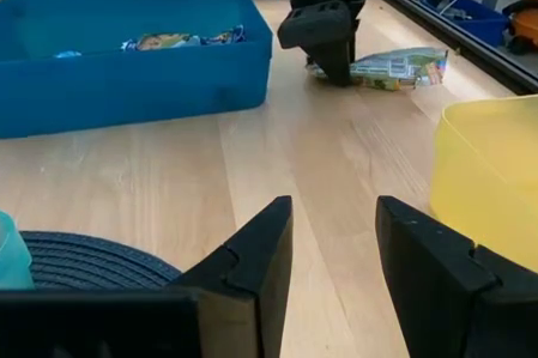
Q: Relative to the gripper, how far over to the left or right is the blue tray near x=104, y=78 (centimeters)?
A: 16.0 centimeters to the left
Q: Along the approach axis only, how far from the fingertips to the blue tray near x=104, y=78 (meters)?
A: 0.201 meters
